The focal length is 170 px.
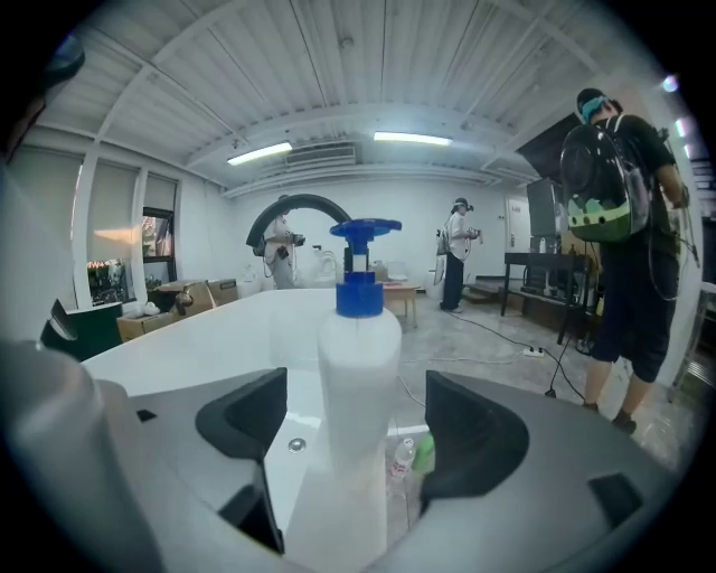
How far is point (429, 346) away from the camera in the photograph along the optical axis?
1377 millimetres

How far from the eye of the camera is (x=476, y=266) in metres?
3.31

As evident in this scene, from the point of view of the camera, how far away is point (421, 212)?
318.3 centimetres

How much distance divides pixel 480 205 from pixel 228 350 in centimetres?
471.3

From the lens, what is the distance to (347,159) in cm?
261.8

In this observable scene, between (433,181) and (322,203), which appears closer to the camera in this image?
(322,203)

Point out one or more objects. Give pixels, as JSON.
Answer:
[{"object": "bottle", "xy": [358, 358]}]

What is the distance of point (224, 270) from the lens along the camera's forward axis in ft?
10.95

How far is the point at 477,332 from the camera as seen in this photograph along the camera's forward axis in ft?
4.93

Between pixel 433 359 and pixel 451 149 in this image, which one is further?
pixel 451 149

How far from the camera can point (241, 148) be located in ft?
6.66

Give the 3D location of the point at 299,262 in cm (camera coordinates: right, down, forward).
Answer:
(-121.6, -61.6, 362.2)

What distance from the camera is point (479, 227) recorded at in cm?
313.9

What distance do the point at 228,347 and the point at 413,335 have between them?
153.8 centimetres

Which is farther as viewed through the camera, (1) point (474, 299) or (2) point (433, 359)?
(1) point (474, 299)

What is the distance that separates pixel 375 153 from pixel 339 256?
221.4 cm

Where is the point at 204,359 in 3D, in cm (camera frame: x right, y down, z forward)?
(-65.5, 30.4, 56.5)

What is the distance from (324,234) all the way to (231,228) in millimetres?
2411
